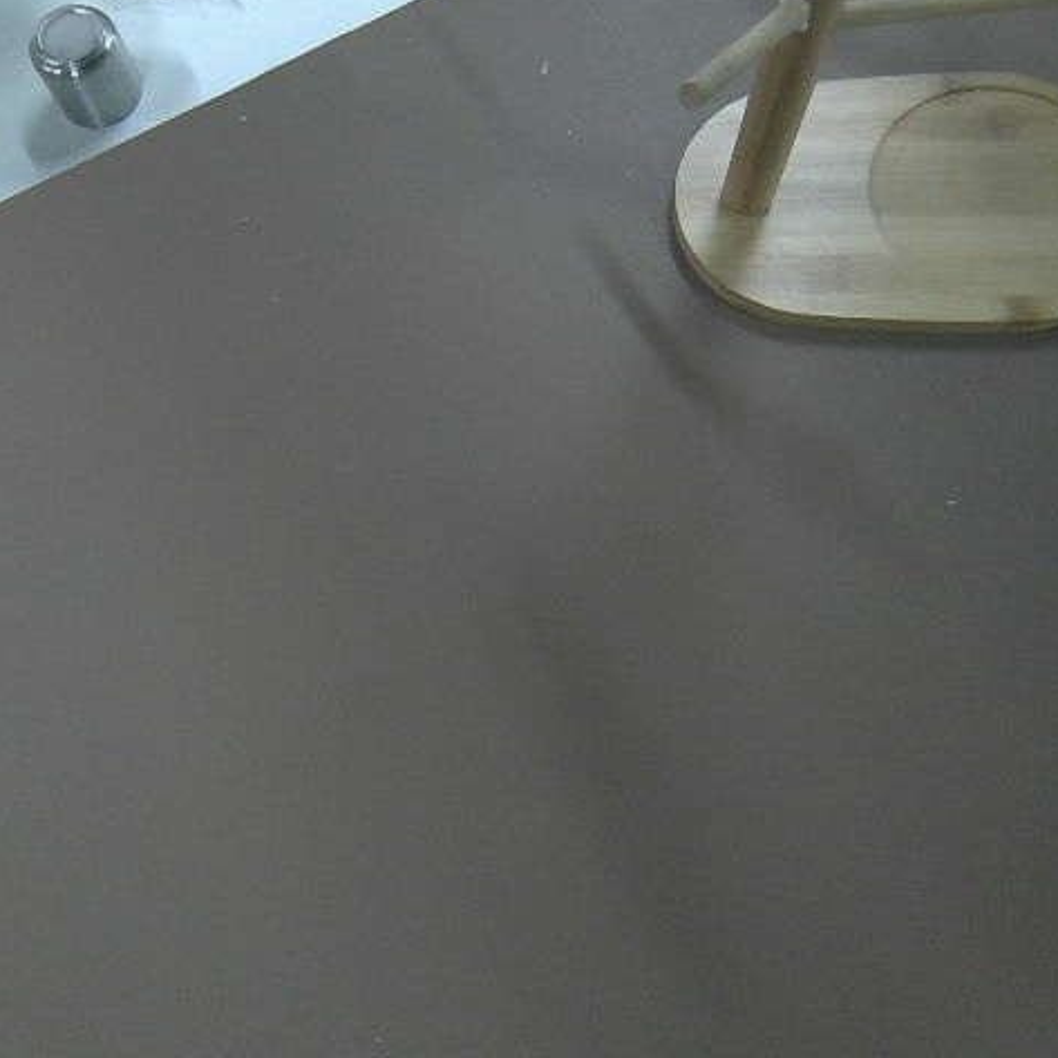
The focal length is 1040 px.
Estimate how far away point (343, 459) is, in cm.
48.8
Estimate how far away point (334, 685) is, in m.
0.456
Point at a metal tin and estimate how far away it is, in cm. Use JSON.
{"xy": [83, 61], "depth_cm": 64.0}
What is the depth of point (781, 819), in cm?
42.3
